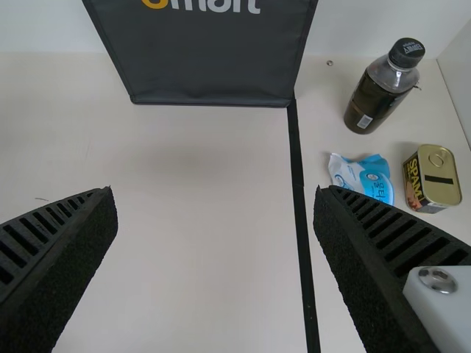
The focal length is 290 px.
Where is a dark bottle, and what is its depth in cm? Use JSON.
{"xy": [379, 91], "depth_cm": 41.6}
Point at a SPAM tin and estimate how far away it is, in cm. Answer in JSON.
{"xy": [432, 179], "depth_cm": 42.8}
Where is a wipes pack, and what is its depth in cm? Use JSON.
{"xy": [364, 177], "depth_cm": 41.1}
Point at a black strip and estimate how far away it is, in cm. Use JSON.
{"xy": [299, 199], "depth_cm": 46.1}
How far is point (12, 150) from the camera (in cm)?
49.1
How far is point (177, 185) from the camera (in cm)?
46.7
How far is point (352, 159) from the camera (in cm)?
49.2
